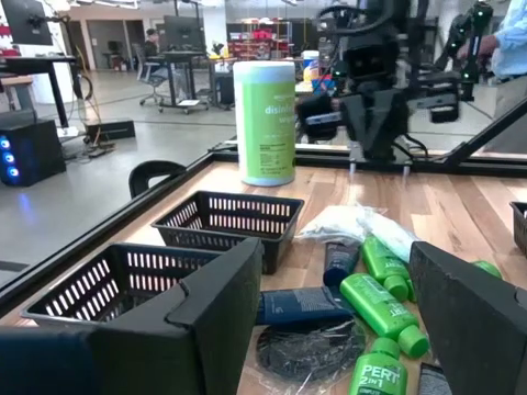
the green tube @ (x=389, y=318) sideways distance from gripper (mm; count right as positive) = 62
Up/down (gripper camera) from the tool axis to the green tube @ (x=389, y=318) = down
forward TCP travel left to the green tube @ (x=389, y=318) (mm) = 159
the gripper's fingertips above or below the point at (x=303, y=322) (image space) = above
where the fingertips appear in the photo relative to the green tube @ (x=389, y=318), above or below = above
